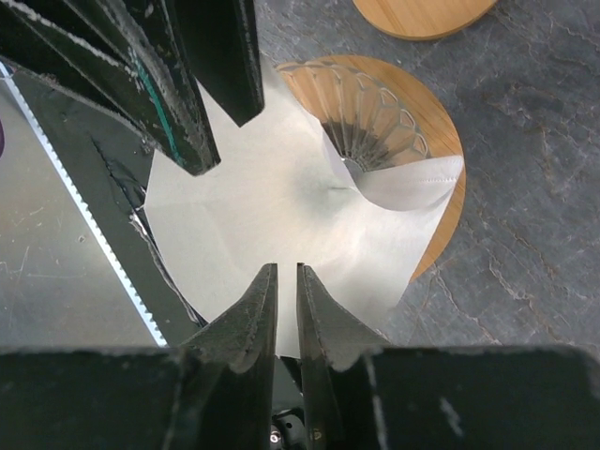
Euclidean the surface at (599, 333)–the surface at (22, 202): 0.588 m
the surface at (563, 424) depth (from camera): 0.031 m
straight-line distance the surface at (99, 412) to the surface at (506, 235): 0.330 m
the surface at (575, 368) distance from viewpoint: 0.034 m
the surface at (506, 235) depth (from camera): 0.311 m
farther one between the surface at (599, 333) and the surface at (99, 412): the surface at (599, 333)
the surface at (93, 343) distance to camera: 0.473 m
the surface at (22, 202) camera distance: 0.471 m
